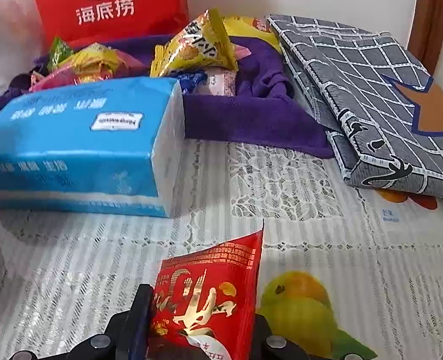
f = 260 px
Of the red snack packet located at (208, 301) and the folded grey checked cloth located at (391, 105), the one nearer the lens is the red snack packet.
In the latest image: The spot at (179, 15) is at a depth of 32.4 centimetres.
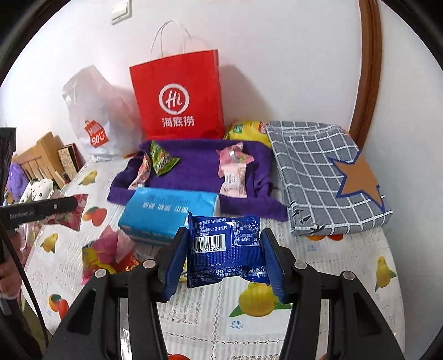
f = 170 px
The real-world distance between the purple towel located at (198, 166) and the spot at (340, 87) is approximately 51.6 centimetres.
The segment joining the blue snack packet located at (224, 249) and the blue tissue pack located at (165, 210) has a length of 17.1 centimetres.
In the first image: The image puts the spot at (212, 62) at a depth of 23.9 centimetres.
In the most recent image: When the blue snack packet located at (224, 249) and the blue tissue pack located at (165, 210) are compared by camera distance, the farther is the blue tissue pack.
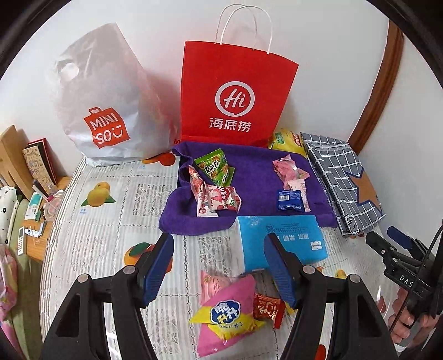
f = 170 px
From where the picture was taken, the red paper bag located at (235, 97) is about 31.6 centimetres away.
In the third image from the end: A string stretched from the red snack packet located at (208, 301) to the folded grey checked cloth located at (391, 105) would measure 30.5 centimetres.
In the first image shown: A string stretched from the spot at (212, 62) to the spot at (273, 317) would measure 22.2 centimetres.
